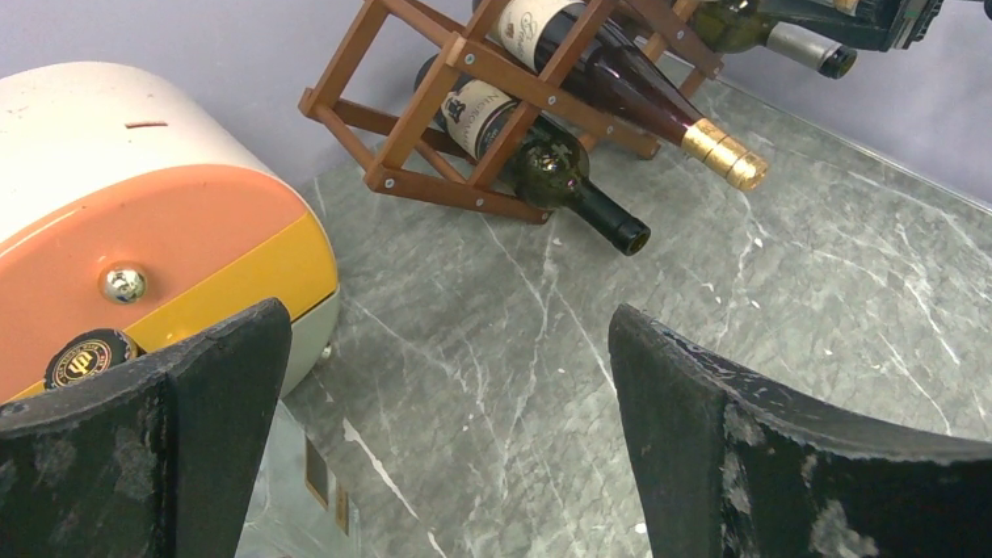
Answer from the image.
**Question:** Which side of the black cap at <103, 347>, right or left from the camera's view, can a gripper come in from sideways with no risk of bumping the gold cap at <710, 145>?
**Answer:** left

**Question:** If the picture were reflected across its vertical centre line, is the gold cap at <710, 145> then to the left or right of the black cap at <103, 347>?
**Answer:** left

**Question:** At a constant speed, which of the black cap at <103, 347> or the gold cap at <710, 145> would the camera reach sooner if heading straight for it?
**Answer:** the black cap

